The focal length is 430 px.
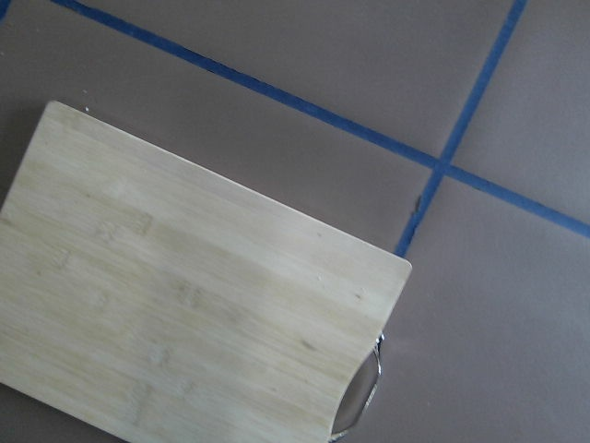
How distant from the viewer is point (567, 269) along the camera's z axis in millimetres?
375

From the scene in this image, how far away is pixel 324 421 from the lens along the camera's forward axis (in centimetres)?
37.1

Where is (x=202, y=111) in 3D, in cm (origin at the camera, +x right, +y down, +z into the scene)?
(-8.2, -9.5, 37.3)

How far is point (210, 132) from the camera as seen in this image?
37.3 cm

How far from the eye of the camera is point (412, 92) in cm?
37.2

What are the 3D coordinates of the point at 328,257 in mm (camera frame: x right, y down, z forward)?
(28, 33, 366)

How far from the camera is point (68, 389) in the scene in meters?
0.372

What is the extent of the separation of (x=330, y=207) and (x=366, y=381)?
0.518 feet

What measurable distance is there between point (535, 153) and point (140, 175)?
34.2 cm

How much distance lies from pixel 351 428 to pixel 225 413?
0.370 ft

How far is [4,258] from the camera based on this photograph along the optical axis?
36.5cm

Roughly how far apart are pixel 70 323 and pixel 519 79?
1.458ft

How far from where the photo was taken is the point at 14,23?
0.372 metres

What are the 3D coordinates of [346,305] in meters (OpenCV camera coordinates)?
(0.043, 0.074, 0.367)

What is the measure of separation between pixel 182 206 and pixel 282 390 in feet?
0.594

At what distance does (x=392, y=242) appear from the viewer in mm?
374

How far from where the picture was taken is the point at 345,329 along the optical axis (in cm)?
36.8

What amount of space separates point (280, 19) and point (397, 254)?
0.229 m
